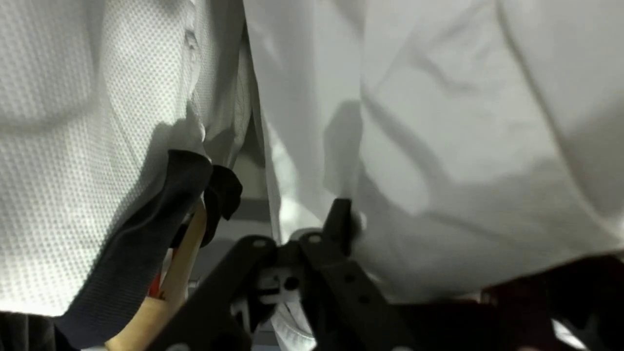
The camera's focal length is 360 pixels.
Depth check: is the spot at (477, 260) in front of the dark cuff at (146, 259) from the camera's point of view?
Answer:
Yes.
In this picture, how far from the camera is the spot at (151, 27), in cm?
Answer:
20.1
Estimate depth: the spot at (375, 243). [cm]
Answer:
13.7
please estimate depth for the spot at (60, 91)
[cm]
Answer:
14.5
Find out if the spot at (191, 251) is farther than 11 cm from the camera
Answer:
Yes.
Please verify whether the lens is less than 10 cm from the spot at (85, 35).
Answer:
No.
